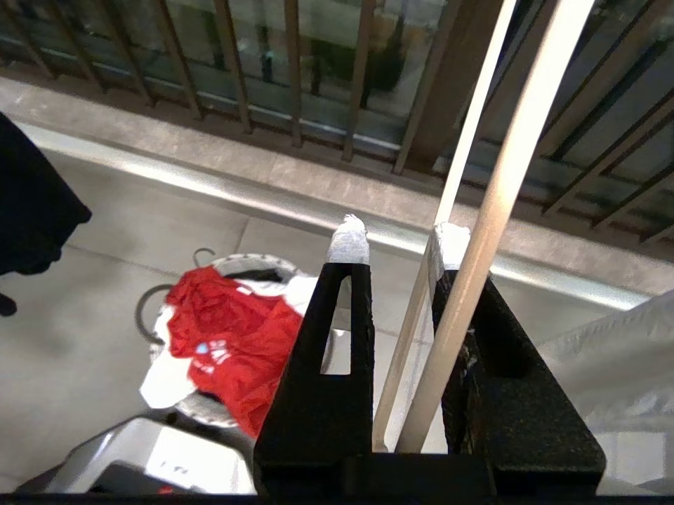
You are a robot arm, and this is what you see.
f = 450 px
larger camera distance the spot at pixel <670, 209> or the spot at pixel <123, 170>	the spot at pixel <123, 170>
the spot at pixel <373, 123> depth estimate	105 centimetres
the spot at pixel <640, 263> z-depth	110 centimetres
